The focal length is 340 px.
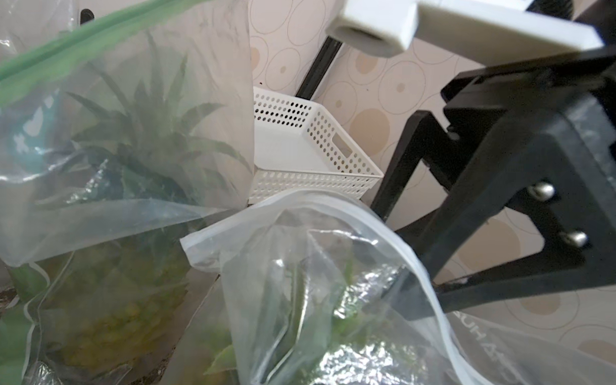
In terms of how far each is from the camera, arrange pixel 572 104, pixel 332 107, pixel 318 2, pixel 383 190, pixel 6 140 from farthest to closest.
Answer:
pixel 332 107 > pixel 318 2 > pixel 383 190 > pixel 572 104 > pixel 6 140

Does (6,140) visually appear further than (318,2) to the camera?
No

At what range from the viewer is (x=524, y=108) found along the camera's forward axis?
0.133 metres

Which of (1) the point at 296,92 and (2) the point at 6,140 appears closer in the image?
(2) the point at 6,140

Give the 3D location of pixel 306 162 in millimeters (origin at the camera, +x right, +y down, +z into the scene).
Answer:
(-11, -60, 773)

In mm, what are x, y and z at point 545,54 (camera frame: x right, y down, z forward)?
(85, -47, 149)

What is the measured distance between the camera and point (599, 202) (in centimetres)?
12.7

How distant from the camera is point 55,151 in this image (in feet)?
0.288

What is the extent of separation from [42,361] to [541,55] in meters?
0.323

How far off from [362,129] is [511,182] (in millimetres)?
766

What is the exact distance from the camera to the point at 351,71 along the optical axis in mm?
894

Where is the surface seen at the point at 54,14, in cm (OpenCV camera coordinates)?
(-14.2, -9.3, 17.2)

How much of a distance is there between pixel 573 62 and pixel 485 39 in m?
0.028

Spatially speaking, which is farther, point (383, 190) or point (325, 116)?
point (325, 116)

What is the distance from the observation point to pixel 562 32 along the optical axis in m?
0.140

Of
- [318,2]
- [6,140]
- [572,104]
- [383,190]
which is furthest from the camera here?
[318,2]

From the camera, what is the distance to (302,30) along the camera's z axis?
2.713 feet

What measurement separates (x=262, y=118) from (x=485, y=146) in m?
0.673

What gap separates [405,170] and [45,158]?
163 millimetres

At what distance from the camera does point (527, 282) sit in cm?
14.2

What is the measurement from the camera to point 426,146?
19.2cm

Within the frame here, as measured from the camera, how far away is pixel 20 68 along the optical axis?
0.252 ft

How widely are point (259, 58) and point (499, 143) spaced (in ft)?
2.452
